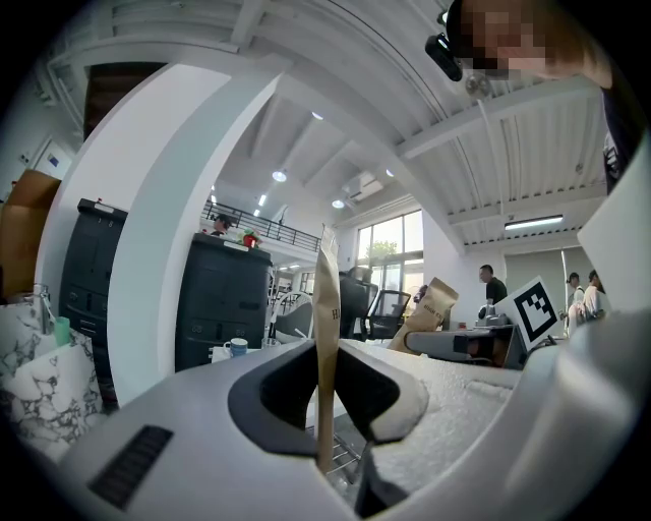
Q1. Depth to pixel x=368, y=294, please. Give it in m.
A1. 1.597 m

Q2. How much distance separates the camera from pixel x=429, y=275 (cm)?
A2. 442.5 cm

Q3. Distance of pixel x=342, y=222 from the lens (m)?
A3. 7.243 m

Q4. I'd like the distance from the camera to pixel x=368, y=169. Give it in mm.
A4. 5132 mm

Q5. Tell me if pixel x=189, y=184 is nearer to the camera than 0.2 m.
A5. No

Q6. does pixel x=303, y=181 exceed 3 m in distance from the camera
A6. Yes

